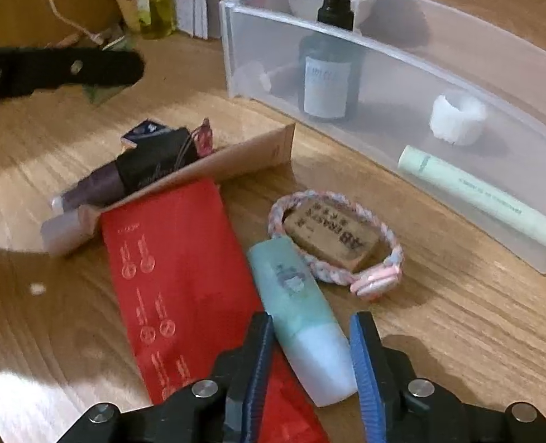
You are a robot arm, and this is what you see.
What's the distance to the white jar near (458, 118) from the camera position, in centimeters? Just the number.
13.6

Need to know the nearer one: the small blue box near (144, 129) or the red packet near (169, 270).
red packet

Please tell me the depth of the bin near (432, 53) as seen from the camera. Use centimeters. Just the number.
25.8

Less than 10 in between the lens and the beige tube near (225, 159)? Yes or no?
yes

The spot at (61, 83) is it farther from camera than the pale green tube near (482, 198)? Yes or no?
no

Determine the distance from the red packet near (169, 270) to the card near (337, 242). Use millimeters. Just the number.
71

